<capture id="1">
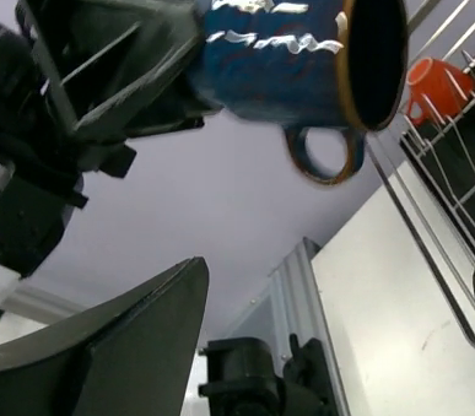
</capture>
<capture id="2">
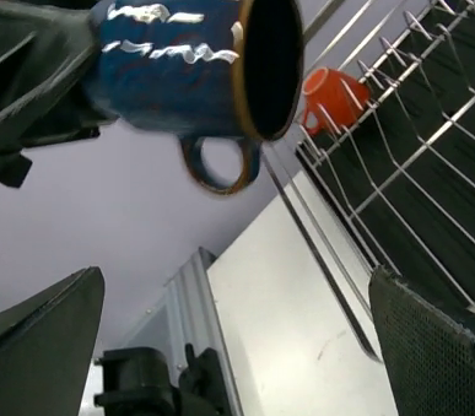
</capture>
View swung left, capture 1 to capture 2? No.
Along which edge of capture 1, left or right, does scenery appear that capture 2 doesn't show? Left.
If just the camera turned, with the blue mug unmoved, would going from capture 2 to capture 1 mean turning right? No.
